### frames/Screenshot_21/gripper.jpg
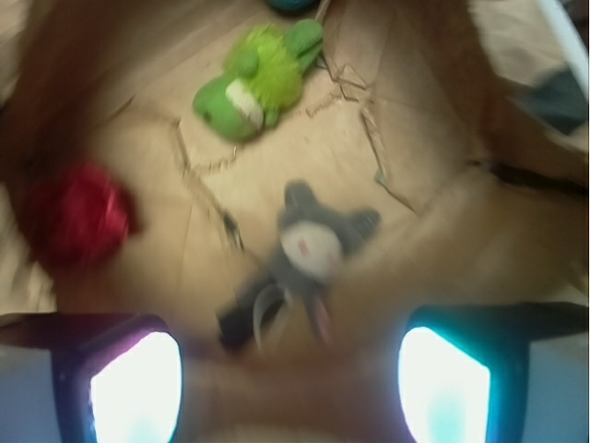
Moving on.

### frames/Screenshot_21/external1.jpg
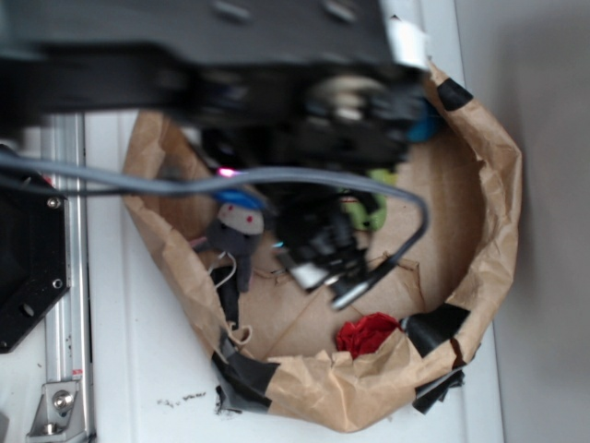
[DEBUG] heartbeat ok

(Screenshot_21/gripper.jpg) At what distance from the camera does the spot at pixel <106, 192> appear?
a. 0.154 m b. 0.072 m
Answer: a. 0.154 m
